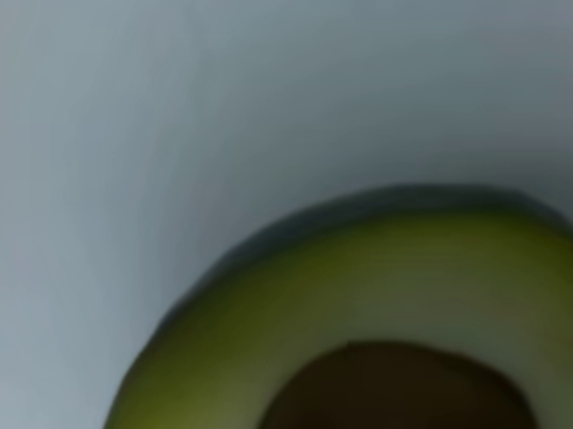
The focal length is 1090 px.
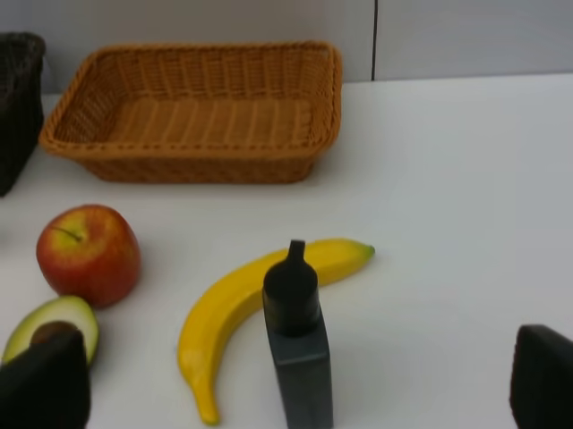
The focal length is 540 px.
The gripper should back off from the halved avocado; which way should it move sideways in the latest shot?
right
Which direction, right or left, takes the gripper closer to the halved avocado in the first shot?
right
